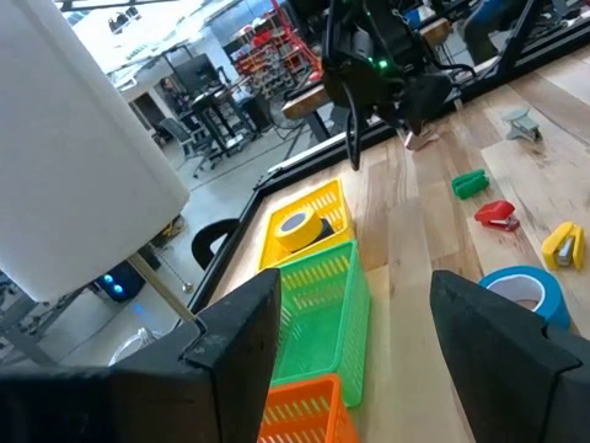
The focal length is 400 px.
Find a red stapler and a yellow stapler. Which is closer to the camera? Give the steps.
Red stapler: pixel (494, 217), depth ≈ 37.1 cm
Yellow stapler: pixel (563, 246), depth ≈ 30.3 cm
Comparison: 30.3 < 37.1
Closer: yellow stapler
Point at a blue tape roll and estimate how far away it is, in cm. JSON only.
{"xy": [519, 282], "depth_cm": 28.7}
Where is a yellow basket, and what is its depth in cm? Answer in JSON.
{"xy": [326, 201], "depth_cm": 55.0}
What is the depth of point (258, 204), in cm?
80.4
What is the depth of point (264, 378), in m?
0.09
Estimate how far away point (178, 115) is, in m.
4.42
